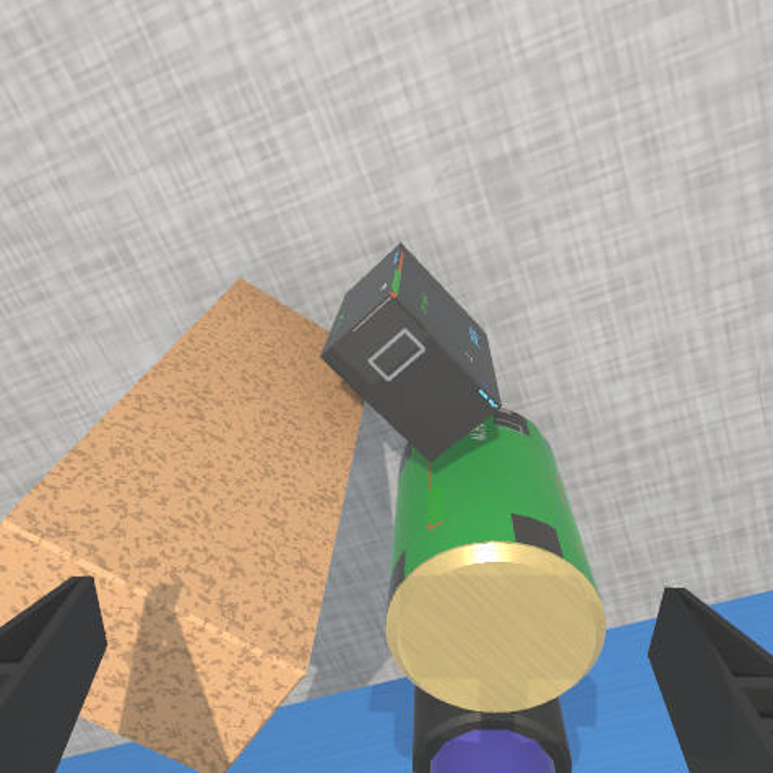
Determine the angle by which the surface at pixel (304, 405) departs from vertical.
0°
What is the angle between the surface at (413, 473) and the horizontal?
90°
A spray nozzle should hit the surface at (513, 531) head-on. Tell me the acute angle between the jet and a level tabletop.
0°
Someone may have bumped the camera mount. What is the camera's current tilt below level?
66°
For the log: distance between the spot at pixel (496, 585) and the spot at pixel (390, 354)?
3.2in
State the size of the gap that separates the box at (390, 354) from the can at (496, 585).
0.6in
